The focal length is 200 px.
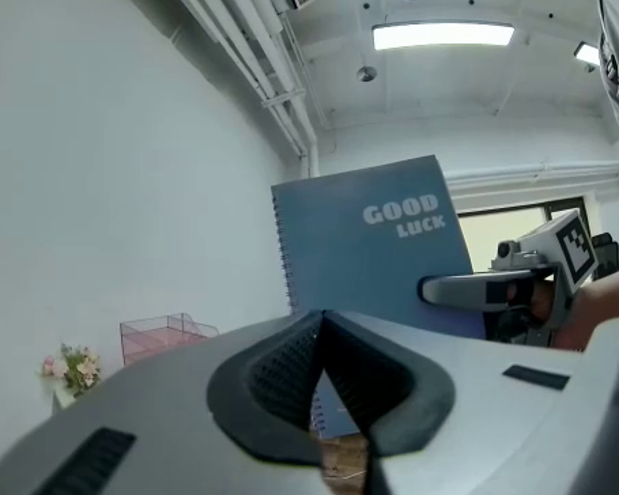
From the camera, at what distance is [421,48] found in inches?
46.62

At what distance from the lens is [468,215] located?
2.087 meters

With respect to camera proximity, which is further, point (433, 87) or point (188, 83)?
point (433, 87)

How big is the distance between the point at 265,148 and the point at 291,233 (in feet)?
6.375

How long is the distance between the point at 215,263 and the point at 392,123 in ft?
7.720

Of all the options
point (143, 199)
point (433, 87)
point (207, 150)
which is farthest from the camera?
point (433, 87)

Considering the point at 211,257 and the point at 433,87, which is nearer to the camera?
the point at 211,257

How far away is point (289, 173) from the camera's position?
2277 millimetres

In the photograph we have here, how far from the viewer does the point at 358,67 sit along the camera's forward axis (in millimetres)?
1498

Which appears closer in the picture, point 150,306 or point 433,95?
point 150,306

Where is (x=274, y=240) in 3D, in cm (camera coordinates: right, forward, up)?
(-35.9, 207.5, 7.2)

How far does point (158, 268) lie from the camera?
901 millimetres

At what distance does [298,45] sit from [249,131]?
2.774 ft

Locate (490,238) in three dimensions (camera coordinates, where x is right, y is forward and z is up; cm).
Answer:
(214.9, 197.4, 2.3)

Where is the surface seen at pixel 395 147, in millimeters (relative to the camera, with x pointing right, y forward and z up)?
(967, 2006, 1100)

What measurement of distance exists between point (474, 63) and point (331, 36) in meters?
1.508

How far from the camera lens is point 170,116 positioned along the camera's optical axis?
843 millimetres

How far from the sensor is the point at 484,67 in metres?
1.193

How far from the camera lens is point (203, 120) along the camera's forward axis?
106.4 centimetres

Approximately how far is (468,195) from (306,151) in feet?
6.359

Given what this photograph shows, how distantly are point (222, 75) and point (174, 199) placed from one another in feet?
3.370

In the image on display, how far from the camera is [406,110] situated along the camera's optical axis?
197.4cm

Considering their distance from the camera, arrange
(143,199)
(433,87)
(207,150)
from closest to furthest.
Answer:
(143,199)
(207,150)
(433,87)
